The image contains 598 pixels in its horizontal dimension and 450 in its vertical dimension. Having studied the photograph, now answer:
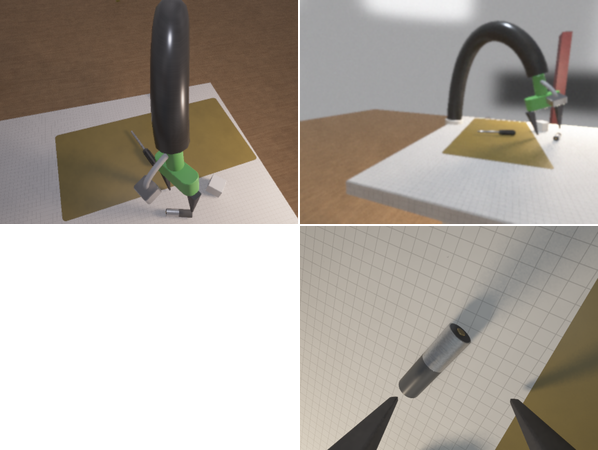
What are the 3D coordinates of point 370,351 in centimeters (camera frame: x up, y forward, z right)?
(-1.3, 18.4, -7.6)

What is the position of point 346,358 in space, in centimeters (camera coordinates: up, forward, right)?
(-2.0, 19.7, -10.6)

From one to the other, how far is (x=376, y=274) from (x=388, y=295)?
0.79 inches

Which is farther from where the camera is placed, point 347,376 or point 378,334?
point 347,376

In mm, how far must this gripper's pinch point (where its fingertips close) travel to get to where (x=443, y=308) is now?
69

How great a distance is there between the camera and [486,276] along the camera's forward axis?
0.434ft

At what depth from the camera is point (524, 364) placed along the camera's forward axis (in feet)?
0.456

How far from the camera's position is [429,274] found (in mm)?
145

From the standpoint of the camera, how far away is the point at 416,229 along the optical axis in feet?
0.459

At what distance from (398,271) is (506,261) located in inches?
3.28

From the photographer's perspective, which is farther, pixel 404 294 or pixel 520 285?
pixel 404 294

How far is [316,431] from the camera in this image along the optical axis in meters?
0.250

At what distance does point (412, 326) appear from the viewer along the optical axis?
162mm

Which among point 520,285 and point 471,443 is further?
point 471,443

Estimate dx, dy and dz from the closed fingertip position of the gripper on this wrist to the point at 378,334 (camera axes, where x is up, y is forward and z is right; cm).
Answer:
(4.9, 3.4, -6.8)

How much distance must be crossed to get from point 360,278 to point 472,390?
0.445 feet

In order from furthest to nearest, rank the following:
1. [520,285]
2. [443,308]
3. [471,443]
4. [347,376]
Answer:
1. [347,376]
2. [471,443]
3. [443,308]
4. [520,285]

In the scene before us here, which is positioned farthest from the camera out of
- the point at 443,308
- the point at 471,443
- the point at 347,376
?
the point at 347,376

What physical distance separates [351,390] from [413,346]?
0.320 ft

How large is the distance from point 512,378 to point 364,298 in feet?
0.469

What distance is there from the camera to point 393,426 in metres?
0.200

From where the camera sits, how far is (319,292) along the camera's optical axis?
0.187m

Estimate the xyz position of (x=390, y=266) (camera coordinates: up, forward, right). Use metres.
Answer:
(0.058, 0.154, -0.047)

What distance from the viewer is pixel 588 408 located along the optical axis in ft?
0.434

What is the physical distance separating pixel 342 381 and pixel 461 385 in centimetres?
13.5

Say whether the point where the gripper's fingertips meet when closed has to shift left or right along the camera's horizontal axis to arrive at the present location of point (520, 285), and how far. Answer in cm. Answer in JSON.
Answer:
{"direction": "right", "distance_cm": 4.4}

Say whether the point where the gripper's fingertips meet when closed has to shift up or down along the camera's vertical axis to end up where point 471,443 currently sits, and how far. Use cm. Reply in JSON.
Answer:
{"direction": "down", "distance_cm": 5.0}
